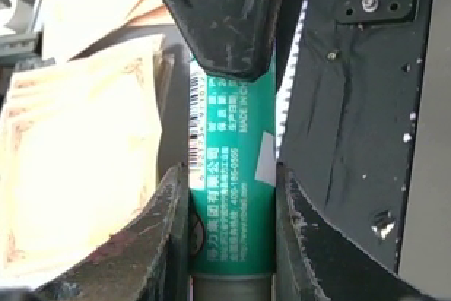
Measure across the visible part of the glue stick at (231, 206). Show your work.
Physical span: about 1.6 cm
Opposite edges: (193, 206), (275, 206)
Span in pixels = 275 - 193 = 82 px
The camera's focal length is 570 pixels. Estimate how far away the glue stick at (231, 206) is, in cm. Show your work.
Depth = focal length * physical span / span in pixels = 570 * 1.6 / 82 = 11.1 cm
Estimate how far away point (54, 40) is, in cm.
71.2
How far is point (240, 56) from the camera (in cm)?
11.4
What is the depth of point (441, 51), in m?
0.436
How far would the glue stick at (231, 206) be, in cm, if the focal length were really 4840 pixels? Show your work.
Depth = focal length * physical span / span in pixels = 4840 * 1.6 / 82 = 94.4 cm
